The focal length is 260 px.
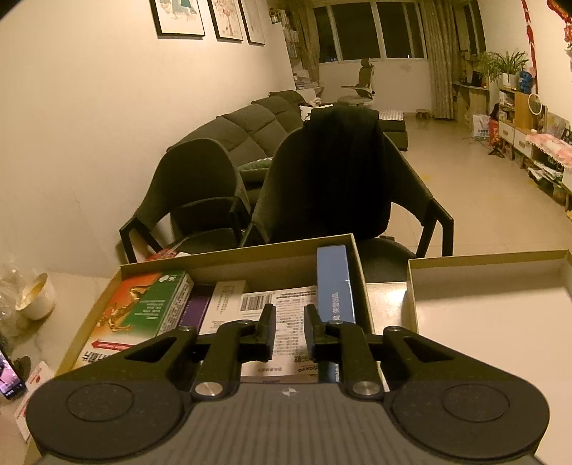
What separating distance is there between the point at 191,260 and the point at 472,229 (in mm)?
1710

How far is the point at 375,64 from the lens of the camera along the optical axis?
11.312 feet

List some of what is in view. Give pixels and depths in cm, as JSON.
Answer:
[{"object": "sofa", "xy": [257, 125], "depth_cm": 175.0}]

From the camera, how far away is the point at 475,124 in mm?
2575

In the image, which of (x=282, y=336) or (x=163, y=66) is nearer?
(x=282, y=336)

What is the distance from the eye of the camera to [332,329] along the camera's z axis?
0.291ft

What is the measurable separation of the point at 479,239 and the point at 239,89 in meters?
2.046

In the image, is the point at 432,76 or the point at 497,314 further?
the point at 432,76

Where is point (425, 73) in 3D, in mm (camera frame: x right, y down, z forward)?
(2173, -2547, 3280)

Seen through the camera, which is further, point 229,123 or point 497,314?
point 229,123

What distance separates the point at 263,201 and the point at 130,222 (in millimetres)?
583

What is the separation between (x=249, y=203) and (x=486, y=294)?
0.752 meters

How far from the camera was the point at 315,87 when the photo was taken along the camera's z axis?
3.352 metres

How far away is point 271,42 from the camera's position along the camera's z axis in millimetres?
2661

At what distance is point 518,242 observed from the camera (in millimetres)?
1172

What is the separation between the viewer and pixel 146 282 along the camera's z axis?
223 millimetres

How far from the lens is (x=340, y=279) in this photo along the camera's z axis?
6.72 inches

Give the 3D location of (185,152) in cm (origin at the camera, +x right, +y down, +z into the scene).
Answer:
(-39.3, -31.8, 96.8)
